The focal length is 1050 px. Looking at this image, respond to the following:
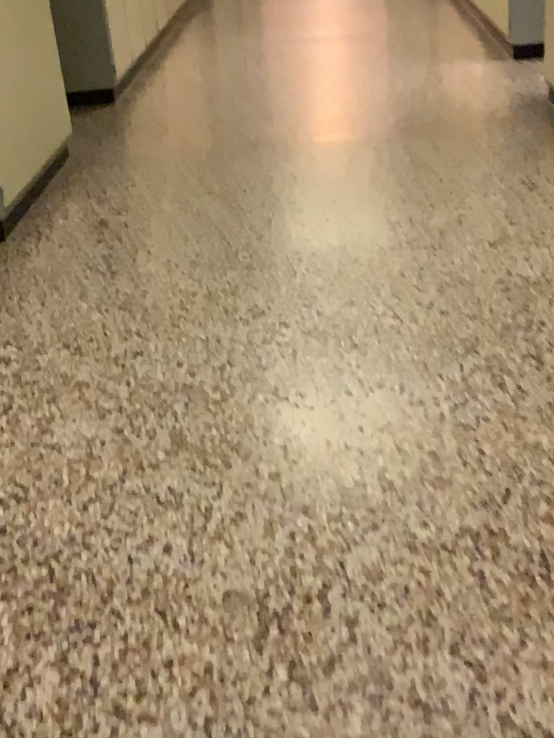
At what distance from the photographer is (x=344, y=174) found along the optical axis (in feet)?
16.2

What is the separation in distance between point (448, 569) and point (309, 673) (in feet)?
1.38

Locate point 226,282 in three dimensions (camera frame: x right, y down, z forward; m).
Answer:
(-0.19, -0.32, 3.87)

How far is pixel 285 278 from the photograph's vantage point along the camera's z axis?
3.87m

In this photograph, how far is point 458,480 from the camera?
2614mm

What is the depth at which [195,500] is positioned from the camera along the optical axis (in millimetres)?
2641

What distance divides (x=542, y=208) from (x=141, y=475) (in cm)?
234

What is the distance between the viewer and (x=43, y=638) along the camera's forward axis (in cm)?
222

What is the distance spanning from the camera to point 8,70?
14.6 feet

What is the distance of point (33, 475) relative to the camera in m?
2.80

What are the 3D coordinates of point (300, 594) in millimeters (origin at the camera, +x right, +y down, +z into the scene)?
(50, 481, 2286)

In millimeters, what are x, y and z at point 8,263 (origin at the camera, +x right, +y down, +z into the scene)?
(-1093, -432, 4248)

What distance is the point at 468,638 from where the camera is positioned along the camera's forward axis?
6.94 feet

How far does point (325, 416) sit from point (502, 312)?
854 mm

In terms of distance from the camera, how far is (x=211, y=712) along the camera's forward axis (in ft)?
6.57
